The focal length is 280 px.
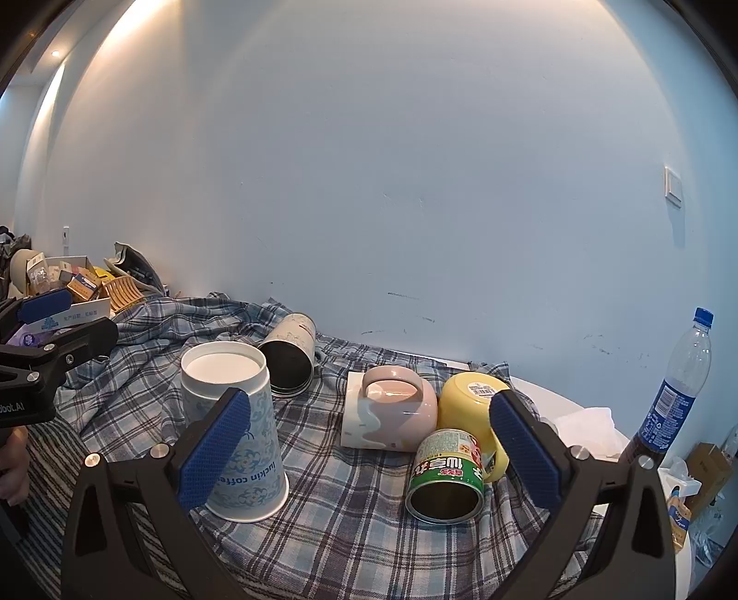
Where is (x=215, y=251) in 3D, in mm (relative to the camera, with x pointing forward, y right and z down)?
(558, -341, -126)

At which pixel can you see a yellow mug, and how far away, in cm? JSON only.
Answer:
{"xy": [475, 410], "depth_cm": 23.6}

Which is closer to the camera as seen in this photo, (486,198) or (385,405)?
(385,405)

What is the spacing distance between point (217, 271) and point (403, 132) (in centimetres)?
48.1

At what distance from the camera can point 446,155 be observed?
0.441 metres

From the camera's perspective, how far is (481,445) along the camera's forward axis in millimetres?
232

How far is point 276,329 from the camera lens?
376mm

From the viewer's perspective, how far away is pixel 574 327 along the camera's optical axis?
479 mm

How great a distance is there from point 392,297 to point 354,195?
0.201 metres

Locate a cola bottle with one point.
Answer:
[669, 393]

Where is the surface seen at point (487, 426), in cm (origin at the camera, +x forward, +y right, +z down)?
(23.0, 11.0, 10.9)

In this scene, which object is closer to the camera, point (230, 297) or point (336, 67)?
point (336, 67)

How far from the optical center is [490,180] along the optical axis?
1.443 feet

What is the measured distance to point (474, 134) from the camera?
0.420 metres

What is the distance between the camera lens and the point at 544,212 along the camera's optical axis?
43.6 centimetres

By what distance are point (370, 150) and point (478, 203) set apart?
217mm

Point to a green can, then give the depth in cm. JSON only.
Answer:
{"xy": [445, 475], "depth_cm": 18.0}

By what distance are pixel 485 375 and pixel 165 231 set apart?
0.749 m

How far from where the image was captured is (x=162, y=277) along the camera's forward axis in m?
0.599

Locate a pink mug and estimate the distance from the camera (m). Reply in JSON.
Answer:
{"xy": [392, 415], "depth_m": 0.249}
